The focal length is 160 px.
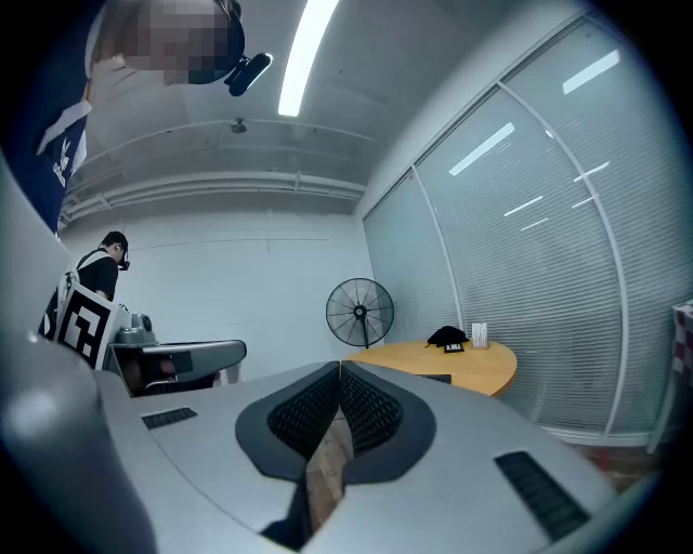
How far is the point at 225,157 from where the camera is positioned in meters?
1.75

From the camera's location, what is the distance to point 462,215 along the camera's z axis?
102.4cm

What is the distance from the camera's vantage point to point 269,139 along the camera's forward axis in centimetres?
172.8

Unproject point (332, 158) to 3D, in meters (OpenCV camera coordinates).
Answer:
(-0.186, -1.859, 2.180)

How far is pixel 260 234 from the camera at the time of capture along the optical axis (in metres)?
1.96

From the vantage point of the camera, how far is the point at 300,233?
2168 millimetres

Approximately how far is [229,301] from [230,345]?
1949mm

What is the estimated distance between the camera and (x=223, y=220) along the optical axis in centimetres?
181.3

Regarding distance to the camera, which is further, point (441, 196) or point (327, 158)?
point (327, 158)

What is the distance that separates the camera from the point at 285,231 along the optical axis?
6.876ft

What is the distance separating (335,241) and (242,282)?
1342mm

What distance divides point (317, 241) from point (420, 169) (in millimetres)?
1524

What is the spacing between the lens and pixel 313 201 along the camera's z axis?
2388 mm

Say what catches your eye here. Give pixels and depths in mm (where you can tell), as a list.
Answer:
- keyboard (440, 378)
- table (465, 364): 586 mm

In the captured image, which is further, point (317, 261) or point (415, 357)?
point (317, 261)

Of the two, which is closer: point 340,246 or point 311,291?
point 311,291

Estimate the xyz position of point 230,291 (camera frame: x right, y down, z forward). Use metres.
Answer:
(-1.332, 0.141, 1.674)

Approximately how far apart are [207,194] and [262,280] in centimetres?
159.0
